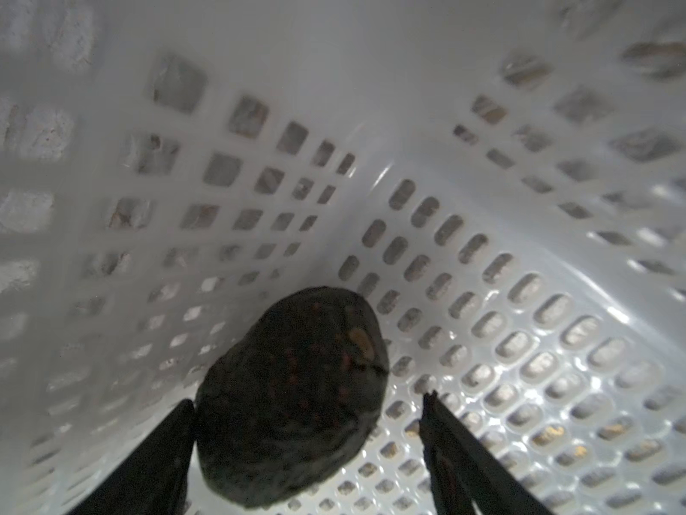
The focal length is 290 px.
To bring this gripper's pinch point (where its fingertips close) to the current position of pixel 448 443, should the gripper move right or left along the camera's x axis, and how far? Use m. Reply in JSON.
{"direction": "right", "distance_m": 0.041}

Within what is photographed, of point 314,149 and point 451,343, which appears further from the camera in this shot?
point 451,343

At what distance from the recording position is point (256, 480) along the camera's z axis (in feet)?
0.27

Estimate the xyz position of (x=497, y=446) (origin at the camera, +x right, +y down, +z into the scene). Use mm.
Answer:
(55, 64, 115)

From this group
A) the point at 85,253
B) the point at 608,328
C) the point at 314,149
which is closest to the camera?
the point at 85,253

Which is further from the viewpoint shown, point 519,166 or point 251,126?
point 519,166

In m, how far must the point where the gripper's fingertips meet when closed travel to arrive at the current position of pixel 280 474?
0.02

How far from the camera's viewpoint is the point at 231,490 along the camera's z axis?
0.09 m

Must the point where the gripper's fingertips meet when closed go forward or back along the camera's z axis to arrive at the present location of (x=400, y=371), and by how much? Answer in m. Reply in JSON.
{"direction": "forward", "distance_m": 0.022}

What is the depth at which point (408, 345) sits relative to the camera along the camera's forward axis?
4.46 inches

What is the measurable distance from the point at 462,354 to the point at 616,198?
6.4cm

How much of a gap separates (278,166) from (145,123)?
2.9cm

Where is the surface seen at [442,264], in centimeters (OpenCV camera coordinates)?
(3.3, 0.2, 10.4)

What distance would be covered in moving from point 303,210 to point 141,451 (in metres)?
0.07

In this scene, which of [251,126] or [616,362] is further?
[616,362]

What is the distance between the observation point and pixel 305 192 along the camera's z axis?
78 mm

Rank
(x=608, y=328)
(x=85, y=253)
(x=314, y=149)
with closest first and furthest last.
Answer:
(x=85, y=253)
(x=314, y=149)
(x=608, y=328)

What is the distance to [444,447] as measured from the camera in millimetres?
87

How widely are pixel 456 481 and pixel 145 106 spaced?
0.11 m

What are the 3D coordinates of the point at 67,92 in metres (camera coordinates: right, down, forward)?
(-0.029, -0.017, 0.027)

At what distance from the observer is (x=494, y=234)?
98 mm

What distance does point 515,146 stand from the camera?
2.73 inches

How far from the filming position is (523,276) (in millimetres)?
99

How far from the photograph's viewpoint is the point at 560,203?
0.08 meters

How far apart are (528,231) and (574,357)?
4.1 cm

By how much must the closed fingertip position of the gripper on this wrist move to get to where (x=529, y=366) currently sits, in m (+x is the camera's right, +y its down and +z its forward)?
(0.074, -0.014, 0.010)

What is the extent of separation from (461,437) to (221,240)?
0.252 feet
